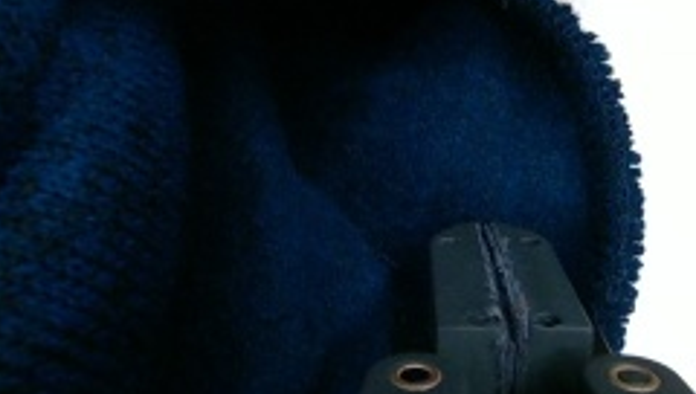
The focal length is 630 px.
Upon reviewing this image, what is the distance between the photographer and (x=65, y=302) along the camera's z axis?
0.259 ft

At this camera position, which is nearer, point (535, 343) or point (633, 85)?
point (535, 343)

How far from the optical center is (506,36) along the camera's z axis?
117 mm

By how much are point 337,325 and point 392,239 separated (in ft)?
0.054

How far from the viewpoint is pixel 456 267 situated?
0.087m

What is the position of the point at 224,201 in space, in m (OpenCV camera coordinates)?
(-0.018, 0.001, 0.096)

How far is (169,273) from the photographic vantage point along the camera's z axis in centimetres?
9.0

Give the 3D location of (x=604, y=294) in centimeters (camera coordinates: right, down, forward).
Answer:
(4.0, 1.5, 9.4)

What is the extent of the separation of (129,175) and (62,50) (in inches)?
0.76

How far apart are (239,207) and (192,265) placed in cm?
1.1

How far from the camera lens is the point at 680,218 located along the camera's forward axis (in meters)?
0.122

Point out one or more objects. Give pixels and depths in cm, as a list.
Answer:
- hem (598, 181): 10.2 cm

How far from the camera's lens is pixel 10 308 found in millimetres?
77

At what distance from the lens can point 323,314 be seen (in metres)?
0.093

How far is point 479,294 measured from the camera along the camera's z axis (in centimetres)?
8.1

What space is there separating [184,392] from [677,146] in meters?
0.107
